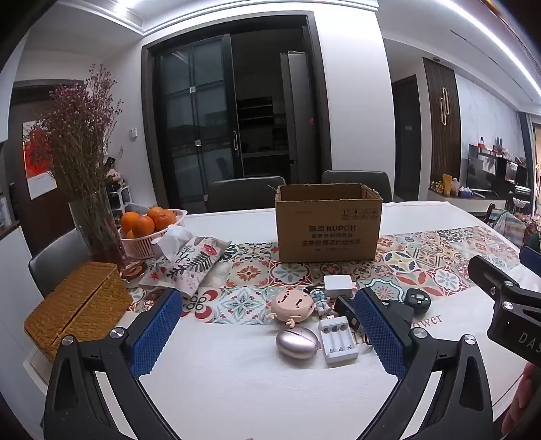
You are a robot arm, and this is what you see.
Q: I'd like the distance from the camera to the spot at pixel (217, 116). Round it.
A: The camera sees the spot at pixel (217, 116) at a depth of 1.5m.
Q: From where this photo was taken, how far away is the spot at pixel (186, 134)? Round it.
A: The distance between the camera and the spot at pixel (186, 134) comes out to 1.6m.
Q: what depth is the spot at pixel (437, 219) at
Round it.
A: The spot at pixel (437, 219) lies at roughly 0.6m from the camera.
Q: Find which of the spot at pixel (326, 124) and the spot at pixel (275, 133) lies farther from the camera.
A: Of the spot at pixel (326, 124) and the spot at pixel (275, 133), the one with the larger depth is the spot at pixel (275, 133).
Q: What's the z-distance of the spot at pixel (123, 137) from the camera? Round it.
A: In camera coordinates, the spot at pixel (123, 137) has a depth of 1.5m.
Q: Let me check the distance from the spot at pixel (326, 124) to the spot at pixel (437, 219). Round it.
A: The spot at pixel (326, 124) and the spot at pixel (437, 219) sit about 1.1m from each other.
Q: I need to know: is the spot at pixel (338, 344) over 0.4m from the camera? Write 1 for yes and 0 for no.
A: 0
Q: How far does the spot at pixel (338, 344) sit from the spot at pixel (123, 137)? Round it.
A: Between the spot at pixel (123, 137) and the spot at pixel (338, 344), the distance is 2.2m.
